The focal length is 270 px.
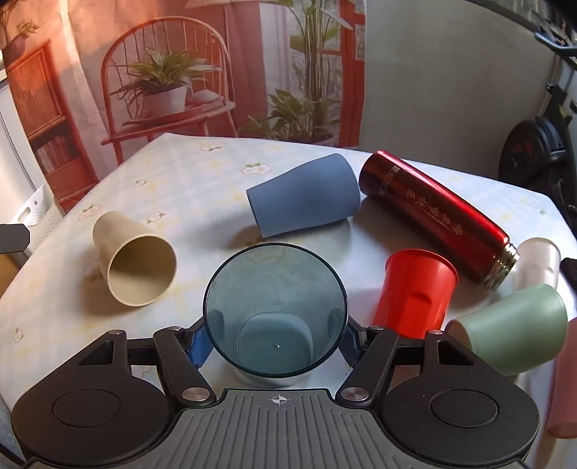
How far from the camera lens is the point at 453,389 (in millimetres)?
52

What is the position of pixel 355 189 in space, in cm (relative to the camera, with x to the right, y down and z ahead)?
(7.2, -6.2, 25.7)

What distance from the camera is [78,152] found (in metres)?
0.67

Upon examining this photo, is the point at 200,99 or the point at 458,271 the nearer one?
the point at 458,271

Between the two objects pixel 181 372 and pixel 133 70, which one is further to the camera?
pixel 133 70

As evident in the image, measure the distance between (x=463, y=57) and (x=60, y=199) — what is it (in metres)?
1.81

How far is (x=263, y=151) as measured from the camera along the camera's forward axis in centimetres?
43.3

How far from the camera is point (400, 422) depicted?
0.04 metres

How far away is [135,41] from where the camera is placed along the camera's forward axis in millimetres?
515

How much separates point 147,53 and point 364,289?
84.1 cm

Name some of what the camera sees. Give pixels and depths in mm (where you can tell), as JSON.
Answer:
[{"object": "green cup", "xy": [512, 334]}, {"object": "beige cup", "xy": [135, 265], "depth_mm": 258}, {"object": "red cup", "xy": [415, 292], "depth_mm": 173}, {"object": "red flask", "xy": [436, 217], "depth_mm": 236}, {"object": "teal cup", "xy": [276, 310]}, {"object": "blue cup", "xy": [305, 195], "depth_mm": 256}]

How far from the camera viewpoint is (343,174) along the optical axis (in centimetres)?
25.4

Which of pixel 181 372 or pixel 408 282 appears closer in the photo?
pixel 181 372

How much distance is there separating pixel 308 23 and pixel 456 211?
2.703 feet

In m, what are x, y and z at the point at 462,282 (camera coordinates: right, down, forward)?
(0.189, 0.032, 0.236)

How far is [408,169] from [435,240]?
86mm

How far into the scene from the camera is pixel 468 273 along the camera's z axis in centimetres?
22.0

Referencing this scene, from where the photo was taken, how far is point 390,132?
122.3 centimetres
